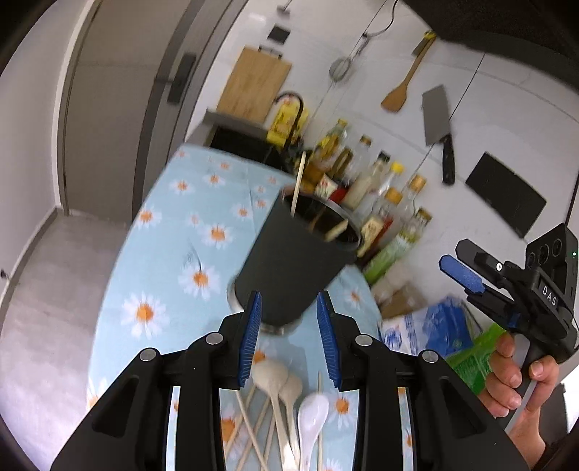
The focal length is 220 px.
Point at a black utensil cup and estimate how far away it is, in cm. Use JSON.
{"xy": [290, 263], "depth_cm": 21.7}
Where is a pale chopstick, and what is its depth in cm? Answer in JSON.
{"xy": [294, 198], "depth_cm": 25.5}
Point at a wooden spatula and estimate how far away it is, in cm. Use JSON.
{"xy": [394, 100], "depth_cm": 53.7}
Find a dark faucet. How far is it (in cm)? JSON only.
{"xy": [286, 94], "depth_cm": 80.4}
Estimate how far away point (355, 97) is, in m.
0.745
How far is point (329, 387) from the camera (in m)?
0.255
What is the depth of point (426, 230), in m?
0.426
